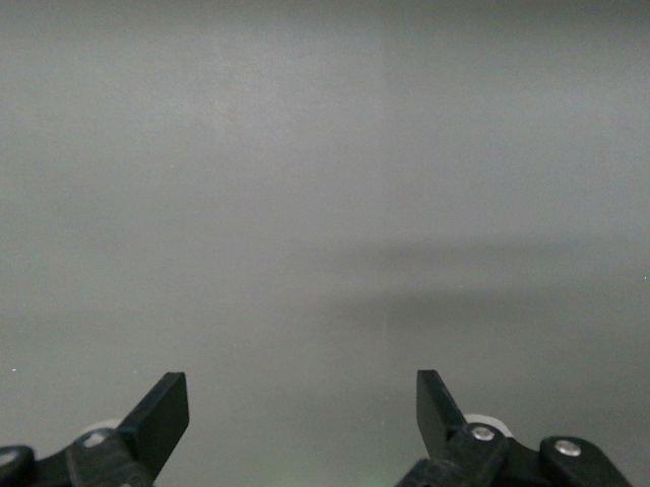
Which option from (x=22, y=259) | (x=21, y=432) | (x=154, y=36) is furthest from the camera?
(x=21, y=432)

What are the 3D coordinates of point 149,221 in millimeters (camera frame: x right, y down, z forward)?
(-247, -36, 543)

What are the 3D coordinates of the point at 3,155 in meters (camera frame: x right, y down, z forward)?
(-0.437, -0.124, 0.525)

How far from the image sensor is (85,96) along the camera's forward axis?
1.662 ft

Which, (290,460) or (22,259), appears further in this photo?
(290,460)

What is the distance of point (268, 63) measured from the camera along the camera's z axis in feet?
1.617

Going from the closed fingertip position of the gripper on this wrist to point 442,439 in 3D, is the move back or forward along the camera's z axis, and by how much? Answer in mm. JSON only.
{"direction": "back", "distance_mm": 48}

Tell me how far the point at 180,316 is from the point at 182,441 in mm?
216

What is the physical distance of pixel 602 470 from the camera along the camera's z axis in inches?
3.54

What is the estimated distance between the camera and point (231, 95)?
0.503 m

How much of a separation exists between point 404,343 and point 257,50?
44.5 centimetres

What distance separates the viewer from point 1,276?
564 millimetres

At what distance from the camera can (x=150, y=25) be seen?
1.592 feet

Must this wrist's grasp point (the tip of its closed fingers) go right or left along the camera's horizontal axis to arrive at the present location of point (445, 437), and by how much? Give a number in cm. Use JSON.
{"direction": "right", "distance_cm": 4.5}

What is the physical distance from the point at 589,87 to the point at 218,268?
21.27 inches

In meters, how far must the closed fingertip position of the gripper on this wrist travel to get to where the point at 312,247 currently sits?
0.387

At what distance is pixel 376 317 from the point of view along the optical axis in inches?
22.32

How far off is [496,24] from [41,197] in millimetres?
638

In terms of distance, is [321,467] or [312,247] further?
[321,467]

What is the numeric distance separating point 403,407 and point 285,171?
39.3 centimetres

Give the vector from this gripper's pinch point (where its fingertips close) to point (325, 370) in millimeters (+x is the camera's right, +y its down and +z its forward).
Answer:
(6, 122, 424)

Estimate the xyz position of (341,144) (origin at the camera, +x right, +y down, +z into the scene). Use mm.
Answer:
(18, -135, 514)

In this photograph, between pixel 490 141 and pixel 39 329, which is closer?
pixel 490 141

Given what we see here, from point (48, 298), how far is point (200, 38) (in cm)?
42.8

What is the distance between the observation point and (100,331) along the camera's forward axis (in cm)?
58.1

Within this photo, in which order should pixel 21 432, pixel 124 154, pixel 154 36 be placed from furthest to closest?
pixel 21 432
pixel 124 154
pixel 154 36

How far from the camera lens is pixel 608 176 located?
51.6cm
